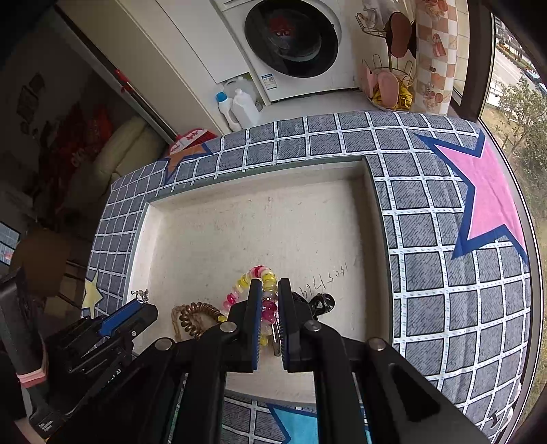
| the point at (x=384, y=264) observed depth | 14 centimeters. |
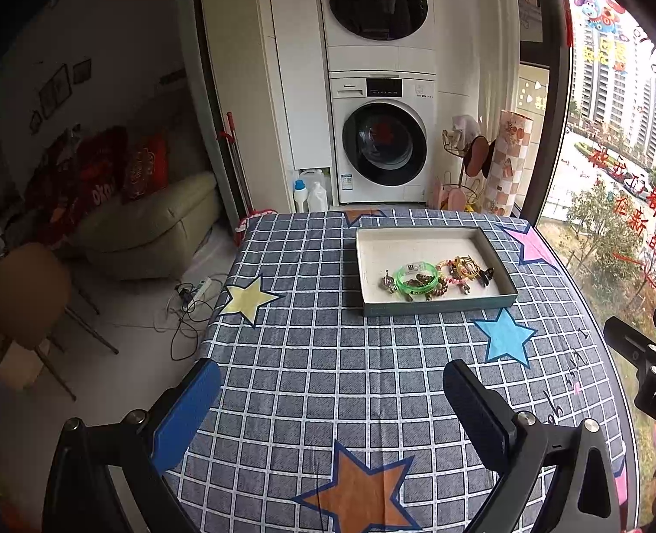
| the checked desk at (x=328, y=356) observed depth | 39 centimeters. |
